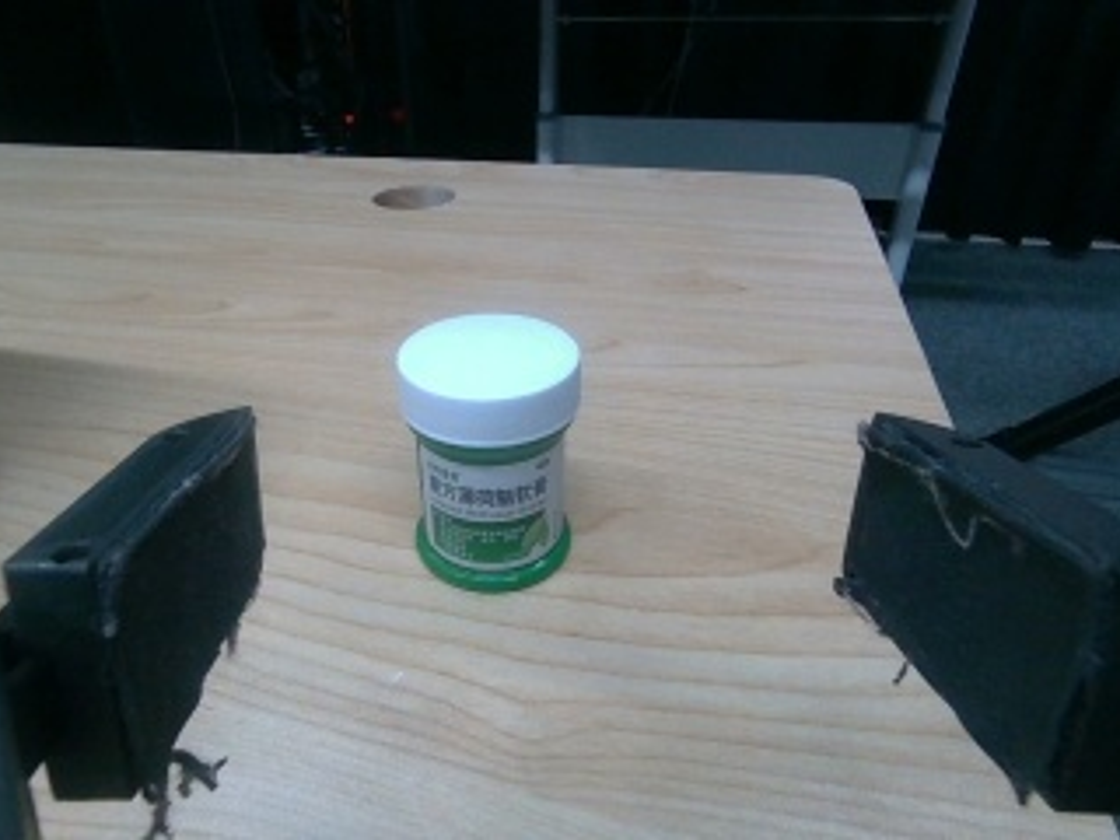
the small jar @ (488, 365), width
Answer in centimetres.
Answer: That'd be about 3.2 cm.
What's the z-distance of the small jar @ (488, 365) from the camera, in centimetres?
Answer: It's 16.5 cm away.
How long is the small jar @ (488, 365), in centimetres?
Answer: I'd say 6.5 cm.
